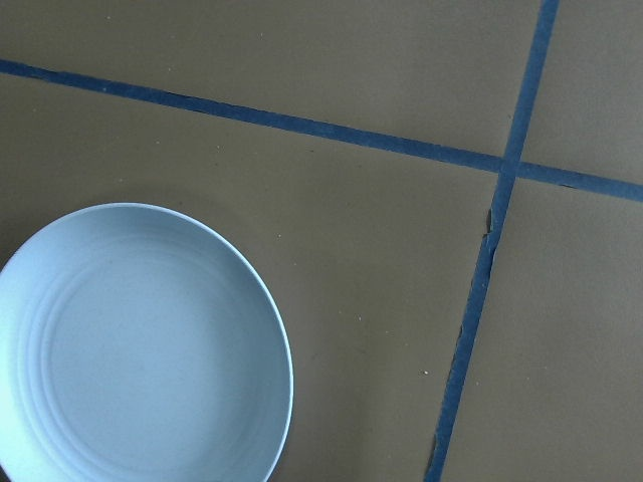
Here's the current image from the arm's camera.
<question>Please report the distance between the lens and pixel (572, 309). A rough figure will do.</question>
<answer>roughly 290 millimeters</answer>
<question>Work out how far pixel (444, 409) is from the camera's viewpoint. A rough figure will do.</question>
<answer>roughly 302 millimeters</answer>
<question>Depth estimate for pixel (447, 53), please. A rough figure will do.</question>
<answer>roughly 302 millimeters</answer>
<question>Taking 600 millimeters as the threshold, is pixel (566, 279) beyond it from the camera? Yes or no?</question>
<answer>no</answer>
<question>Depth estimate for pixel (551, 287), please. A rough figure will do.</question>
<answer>roughly 292 millimeters</answer>
